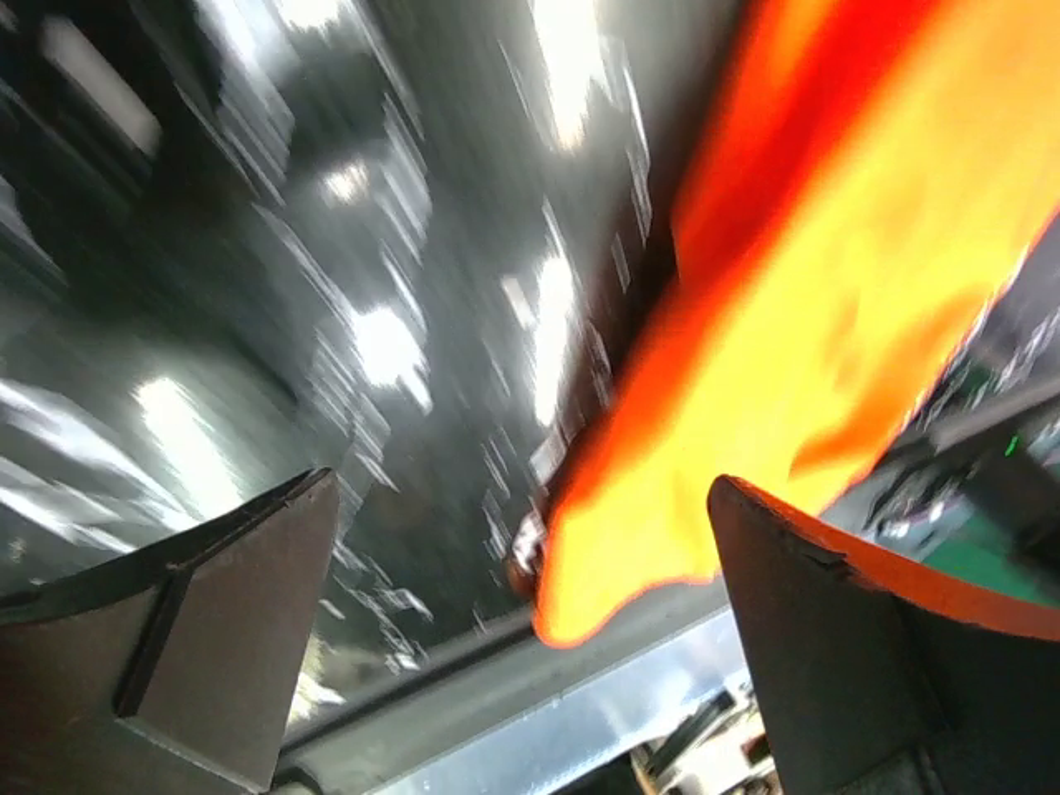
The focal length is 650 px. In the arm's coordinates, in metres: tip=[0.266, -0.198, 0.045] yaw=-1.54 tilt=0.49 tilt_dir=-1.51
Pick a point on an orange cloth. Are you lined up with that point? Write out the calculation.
Orange cloth: at (873, 186)
Where the gripper would land: (463, 389)
Offset right in the image ≈ 0.110 m
Offset up in the image ≈ 0.039 m
Image right, in the arm's axes = (cos(yaw), sin(yaw)) = (cos(-1.54), sin(-1.54)) = (0.031, -1.000)
Image up, in the arm's axes = (-sin(yaw), cos(yaw)) = (1.000, 0.031)
Move = offset right × image right + offset up × image up = 0.110 × (0.031, -1.000) + 0.039 × (1.000, 0.031) = (0.042, -0.109) m
New position = tip + move = (0.266, -0.198) + (0.042, -0.109) = (0.308, -0.307) m
Distance to move = √(0.042² + (-0.109)²) = 0.117 m
Lined up (within 0.02 m)? 0.117 ≥ 0.02, so no
